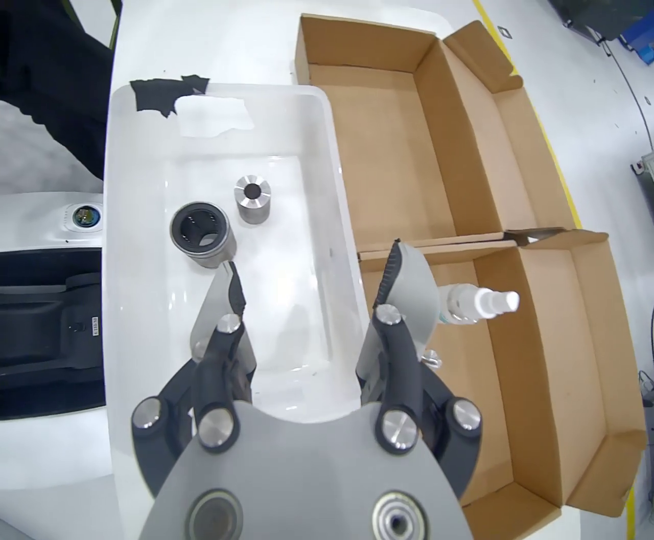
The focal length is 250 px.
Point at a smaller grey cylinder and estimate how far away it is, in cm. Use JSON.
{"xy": [251, 190], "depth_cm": 25.3}
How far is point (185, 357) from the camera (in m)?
0.255
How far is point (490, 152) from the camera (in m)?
0.331
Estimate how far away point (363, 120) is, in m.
0.356
